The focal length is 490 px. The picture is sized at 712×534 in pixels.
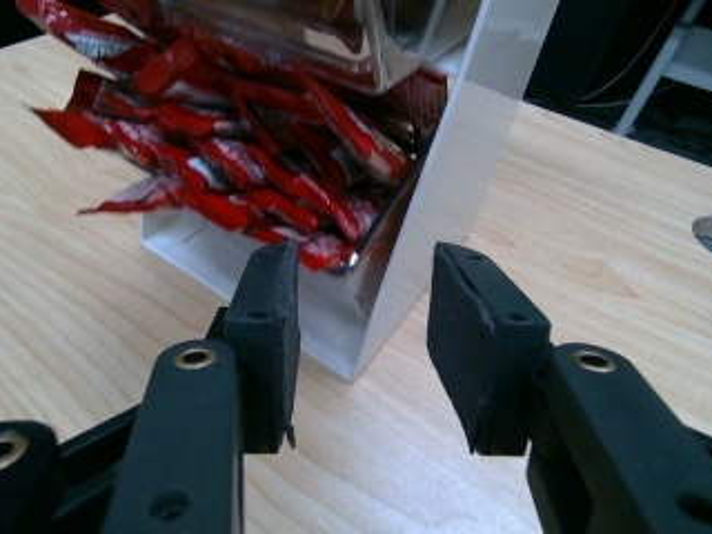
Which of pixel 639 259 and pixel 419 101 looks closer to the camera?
pixel 419 101

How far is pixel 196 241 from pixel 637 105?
1653mm

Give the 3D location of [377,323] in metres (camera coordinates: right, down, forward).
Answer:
(0.008, 0.023, 0.200)

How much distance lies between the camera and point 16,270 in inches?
9.09

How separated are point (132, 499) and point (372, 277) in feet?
0.457

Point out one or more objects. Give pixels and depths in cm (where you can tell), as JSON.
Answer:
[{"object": "red foil sachets", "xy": [234, 143], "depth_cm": 15.4}, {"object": "white two-tier display box", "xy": [461, 167]}]

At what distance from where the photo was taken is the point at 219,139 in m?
0.151

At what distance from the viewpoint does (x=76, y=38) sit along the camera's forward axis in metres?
0.152

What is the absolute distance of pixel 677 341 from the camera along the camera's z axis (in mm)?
249

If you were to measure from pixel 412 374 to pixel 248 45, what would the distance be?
0.150 meters

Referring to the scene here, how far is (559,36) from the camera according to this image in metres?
1.428

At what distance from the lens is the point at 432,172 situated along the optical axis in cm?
16.0

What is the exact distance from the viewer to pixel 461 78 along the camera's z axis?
13.9cm

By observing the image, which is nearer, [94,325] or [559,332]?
[94,325]

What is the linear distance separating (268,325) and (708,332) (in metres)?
0.265

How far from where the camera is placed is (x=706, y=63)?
1.434m

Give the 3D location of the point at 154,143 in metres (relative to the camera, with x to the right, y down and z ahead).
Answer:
(-0.066, -0.041, 0.155)

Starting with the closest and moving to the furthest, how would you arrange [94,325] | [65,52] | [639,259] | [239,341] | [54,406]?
[239,341], [54,406], [94,325], [639,259], [65,52]
